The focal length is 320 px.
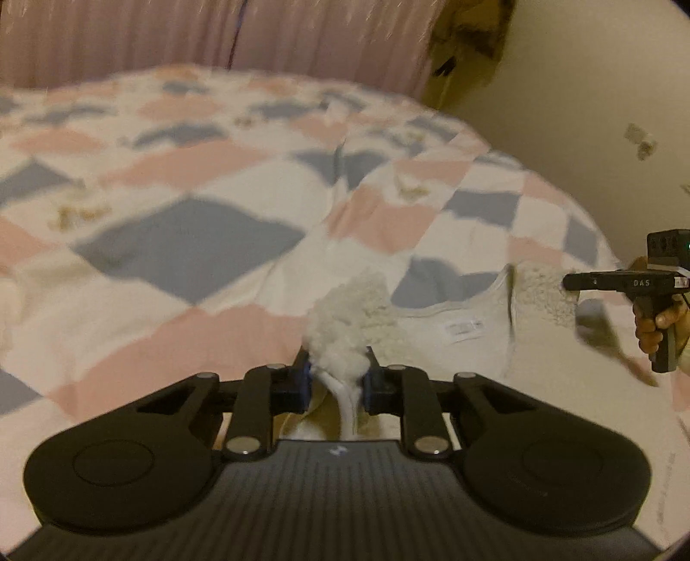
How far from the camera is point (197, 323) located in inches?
7.74

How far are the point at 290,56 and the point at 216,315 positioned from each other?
152.3 centimetres

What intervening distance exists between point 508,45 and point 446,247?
197.1 centimetres

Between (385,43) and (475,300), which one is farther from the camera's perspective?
(385,43)

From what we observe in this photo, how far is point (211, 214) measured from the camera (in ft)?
0.909

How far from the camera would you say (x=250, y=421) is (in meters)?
0.070

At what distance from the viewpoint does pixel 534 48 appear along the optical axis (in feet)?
4.158

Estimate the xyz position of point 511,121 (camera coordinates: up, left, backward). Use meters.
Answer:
(0.933, -1.052, -1.583)

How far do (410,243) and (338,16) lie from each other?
4.947 ft

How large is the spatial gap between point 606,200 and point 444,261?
1589 millimetres

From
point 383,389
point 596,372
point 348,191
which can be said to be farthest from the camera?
point 348,191

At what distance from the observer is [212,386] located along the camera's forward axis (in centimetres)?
8.8

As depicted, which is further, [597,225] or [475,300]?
[597,225]

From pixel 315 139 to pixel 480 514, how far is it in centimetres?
51.7

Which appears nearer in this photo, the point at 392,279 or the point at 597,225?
the point at 392,279

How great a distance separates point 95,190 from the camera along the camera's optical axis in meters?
0.260

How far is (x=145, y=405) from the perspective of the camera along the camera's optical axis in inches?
2.85

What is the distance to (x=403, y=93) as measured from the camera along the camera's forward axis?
1681 millimetres

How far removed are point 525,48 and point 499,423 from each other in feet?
7.100

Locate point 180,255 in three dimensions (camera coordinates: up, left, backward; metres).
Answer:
(0.016, 0.125, -0.234)

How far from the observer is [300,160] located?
39.9 cm

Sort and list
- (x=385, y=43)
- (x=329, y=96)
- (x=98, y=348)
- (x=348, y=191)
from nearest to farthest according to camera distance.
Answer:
1. (x=98, y=348)
2. (x=348, y=191)
3. (x=329, y=96)
4. (x=385, y=43)

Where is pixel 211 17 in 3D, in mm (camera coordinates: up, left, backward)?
(1106, 542, -965)
